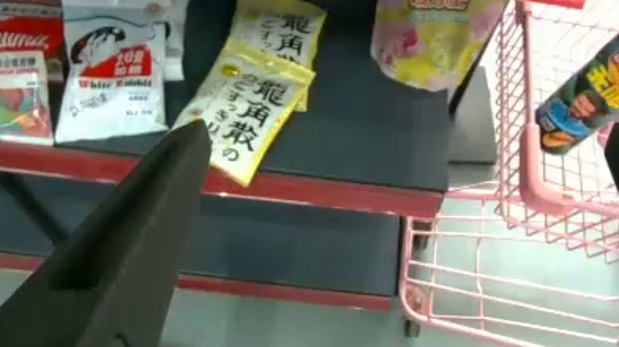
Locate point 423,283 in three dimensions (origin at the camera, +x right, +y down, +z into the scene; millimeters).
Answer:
(247, 237, 1104)

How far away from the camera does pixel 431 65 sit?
70.5cm

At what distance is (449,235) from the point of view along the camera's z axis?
3.842 feet

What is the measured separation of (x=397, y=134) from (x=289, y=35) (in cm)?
21.3

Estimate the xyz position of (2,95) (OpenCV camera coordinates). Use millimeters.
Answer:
(-383, -99, 690)

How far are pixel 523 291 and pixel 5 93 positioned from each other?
3.463ft

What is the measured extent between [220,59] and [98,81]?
6.13 inches

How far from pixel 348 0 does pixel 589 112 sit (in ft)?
1.303

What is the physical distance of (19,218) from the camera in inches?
41.79

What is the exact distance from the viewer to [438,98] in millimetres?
740

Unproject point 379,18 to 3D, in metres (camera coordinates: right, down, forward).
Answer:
(0.098, -0.216, 0.707)

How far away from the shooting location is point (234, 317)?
111.3 centimetres

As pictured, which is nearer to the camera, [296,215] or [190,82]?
[190,82]

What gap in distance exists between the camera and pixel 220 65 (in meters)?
0.722

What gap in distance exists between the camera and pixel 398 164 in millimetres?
696

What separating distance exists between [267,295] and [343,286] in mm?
155

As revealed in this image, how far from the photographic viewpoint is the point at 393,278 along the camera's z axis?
3.359ft

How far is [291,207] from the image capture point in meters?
1.078

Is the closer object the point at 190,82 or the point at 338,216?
the point at 190,82

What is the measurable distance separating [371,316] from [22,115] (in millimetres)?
757

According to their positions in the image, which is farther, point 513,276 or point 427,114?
point 513,276
